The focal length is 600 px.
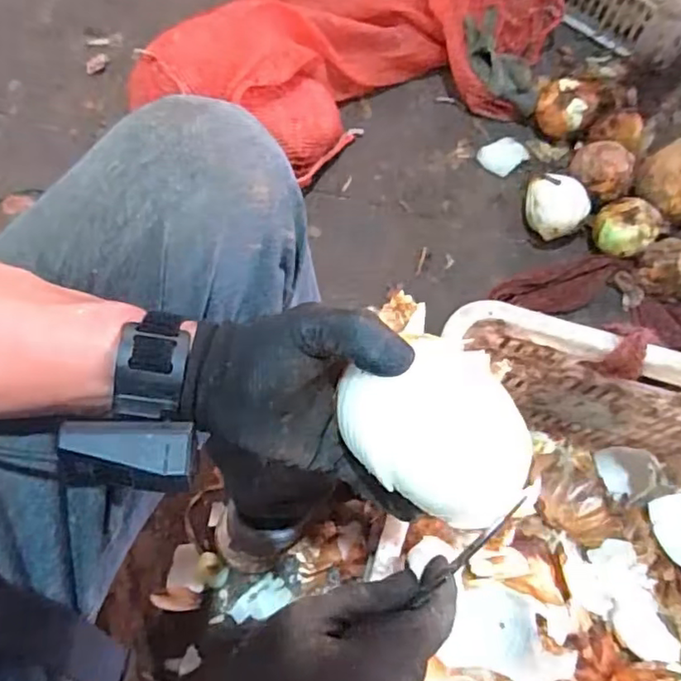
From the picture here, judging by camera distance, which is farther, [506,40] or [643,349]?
[506,40]

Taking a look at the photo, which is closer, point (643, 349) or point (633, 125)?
point (643, 349)

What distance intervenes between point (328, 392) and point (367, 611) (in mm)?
124

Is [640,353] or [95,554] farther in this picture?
[640,353]

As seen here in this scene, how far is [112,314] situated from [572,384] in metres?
0.452

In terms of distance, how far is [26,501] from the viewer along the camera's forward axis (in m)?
0.346

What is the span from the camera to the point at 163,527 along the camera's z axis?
729mm

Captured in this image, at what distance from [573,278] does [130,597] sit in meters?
0.716

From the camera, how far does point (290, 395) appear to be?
32.9 cm

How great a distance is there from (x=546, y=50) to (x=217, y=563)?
0.942 m

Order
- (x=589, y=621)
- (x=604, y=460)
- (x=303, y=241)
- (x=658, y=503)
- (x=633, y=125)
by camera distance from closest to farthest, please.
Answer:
(x=303, y=241) → (x=589, y=621) → (x=658, y=503) → (x=604, y=460) → (x=633, y=125)

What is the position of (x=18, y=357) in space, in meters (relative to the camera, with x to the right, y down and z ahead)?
(-0.162, 0.009, 0.297)

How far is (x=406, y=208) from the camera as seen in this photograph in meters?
0.912

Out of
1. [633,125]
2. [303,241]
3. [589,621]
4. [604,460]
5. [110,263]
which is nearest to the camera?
[110,263]

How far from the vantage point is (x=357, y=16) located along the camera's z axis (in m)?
0.952

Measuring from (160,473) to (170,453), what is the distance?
0.011m

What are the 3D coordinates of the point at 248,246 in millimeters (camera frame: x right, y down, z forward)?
(-57, -57, 372)

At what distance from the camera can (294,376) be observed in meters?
0.319

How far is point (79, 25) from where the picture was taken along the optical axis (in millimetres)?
1018

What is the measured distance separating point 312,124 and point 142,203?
58.1 centimetres

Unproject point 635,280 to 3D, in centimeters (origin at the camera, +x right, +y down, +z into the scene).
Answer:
(40.4, -8.1, 84.8)

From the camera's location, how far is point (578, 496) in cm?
61.6

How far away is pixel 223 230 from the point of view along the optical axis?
1.158ft
